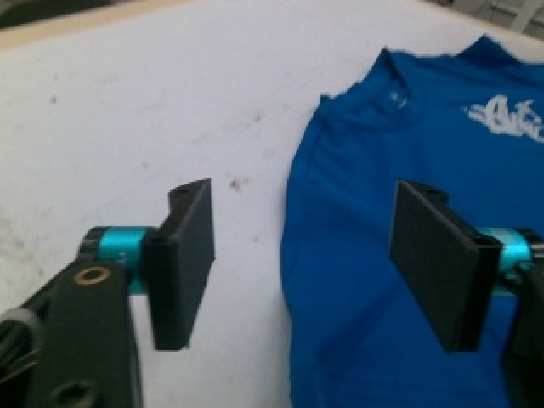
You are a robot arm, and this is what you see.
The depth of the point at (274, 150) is 0.263 m.
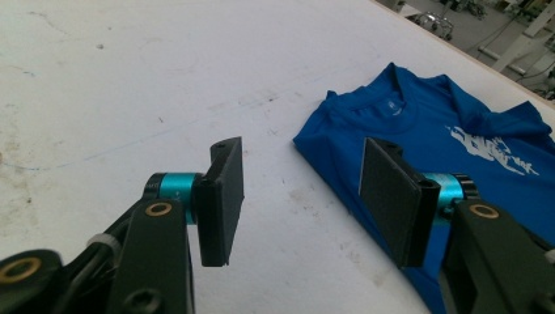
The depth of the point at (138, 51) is 0.249 m.
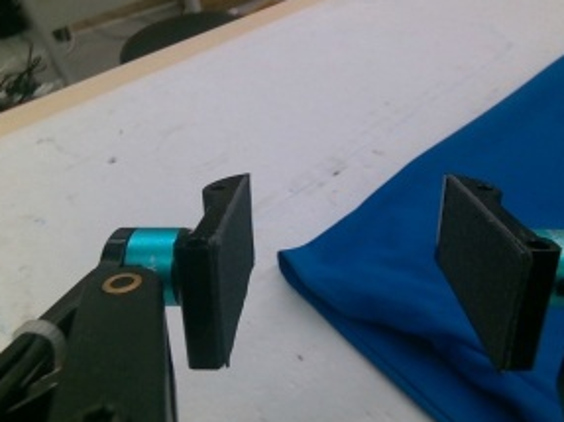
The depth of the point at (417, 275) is 0.194 m.
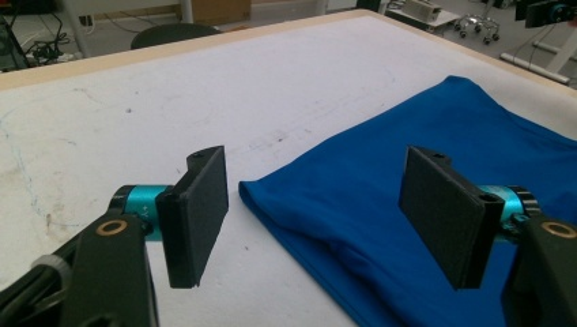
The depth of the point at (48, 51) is 1.554 m.
